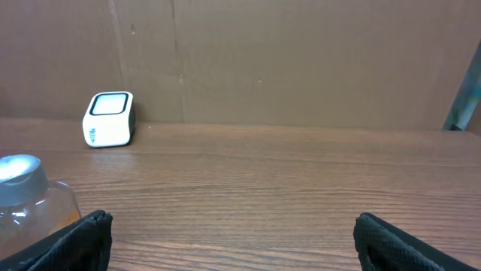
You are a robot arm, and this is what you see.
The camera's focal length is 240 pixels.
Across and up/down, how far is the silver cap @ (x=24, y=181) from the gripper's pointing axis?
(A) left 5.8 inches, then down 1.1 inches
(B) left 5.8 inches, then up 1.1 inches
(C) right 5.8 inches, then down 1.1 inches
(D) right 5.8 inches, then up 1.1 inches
A
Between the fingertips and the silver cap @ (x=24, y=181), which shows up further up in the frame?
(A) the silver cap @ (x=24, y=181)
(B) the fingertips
A
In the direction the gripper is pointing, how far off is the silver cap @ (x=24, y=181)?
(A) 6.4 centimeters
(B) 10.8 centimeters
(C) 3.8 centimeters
A
